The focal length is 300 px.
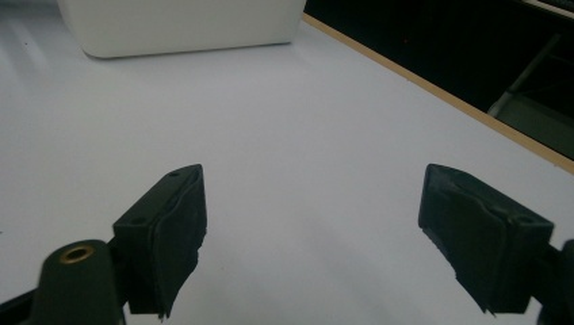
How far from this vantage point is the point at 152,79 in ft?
0.911

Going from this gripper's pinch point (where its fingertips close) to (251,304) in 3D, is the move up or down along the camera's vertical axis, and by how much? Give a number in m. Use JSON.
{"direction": "down", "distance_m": 0.065}

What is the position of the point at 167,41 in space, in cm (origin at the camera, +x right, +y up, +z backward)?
(-12.4, 12.6, -30.4)

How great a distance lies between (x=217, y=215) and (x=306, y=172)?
79 mm

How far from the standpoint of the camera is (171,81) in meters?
0.282

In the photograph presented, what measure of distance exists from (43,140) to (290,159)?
0.172 meters

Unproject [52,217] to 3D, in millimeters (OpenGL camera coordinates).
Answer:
(-128, -30, -159)

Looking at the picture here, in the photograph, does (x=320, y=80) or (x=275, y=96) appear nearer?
(x=275, y=96)

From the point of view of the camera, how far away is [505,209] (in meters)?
0.068

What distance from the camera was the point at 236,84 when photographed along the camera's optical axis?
30.5 centimetres

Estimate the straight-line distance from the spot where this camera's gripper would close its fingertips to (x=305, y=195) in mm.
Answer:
100

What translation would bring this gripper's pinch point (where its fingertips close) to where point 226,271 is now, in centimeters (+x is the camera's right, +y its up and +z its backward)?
(-4.1, -5.2, -4.5)

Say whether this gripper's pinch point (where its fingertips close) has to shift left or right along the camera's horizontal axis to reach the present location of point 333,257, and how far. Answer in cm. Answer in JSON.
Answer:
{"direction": "right", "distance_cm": 2.0}

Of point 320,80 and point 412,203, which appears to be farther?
point 320,80

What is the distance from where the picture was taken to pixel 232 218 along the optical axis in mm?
183

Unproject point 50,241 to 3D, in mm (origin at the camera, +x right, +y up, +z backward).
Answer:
(-121, -41, -150)

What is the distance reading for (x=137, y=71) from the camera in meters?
0.284

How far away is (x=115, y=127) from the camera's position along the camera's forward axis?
0.721 feet

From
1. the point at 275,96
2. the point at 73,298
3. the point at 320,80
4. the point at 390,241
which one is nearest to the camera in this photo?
the point at 73,298

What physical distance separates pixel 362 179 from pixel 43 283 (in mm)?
212

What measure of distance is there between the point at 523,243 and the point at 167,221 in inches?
3.13

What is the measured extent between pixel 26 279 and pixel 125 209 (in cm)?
5.2

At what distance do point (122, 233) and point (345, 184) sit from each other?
0.184 meters

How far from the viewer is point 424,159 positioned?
10.98 inches

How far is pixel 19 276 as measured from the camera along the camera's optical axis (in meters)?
0.136

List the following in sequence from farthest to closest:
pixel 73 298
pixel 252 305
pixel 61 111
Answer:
pixel 61 111, pixel 252 305, pixel 73 298

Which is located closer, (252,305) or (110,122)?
(252,305)
